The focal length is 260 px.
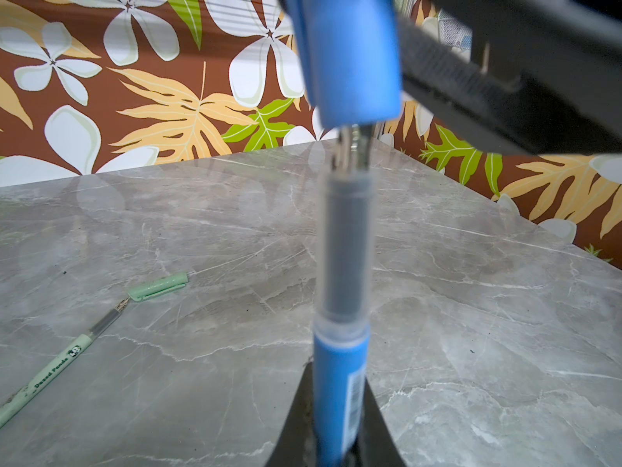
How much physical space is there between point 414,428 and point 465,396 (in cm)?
6.7

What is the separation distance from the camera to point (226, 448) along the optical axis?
0.212 meters

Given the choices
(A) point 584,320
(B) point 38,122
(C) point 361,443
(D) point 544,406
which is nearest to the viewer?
(C) point 361,443

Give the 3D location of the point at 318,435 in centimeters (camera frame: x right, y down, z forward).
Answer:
(0.2, 4.5, 6.4)

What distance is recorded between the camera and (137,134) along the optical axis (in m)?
0.493

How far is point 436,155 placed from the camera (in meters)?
0.713

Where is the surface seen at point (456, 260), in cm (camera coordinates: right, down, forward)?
(23.5, 4.1, 40.3)

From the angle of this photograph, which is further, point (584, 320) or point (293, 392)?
point (584, 320)

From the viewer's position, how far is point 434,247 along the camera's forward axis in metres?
0.423

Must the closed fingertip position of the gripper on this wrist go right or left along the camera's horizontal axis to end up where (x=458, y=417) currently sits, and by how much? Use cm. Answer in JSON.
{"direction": "right", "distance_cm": 13.3}

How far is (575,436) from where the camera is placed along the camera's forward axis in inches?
9.04

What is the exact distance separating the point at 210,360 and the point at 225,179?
1.104 ft

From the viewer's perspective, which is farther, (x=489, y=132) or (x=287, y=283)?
(x=287, y=283)

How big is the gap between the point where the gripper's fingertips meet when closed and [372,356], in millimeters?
203

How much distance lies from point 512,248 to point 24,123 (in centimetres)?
79.0

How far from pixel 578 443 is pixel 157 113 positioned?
702 mm

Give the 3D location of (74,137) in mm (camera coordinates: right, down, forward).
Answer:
(-374, -143, 449)

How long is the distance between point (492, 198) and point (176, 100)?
72.7 cm

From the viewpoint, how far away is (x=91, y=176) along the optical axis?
47.2 centimetres

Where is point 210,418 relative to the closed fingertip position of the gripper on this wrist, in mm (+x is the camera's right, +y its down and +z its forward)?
(-89, 93, 131)

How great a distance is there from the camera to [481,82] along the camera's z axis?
0.192 feet

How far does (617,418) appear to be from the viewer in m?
0.244

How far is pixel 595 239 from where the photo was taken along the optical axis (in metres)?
0.485

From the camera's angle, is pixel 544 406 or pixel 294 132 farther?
pixel 294 132

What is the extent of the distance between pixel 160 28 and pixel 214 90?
114mm

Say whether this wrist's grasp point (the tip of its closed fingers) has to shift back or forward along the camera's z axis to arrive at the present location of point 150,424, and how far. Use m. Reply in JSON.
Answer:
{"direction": "forward", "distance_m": 0.126}

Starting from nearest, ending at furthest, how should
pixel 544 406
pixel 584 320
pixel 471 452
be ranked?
pixel 471 452
pixel 544 406
pixel 584 320
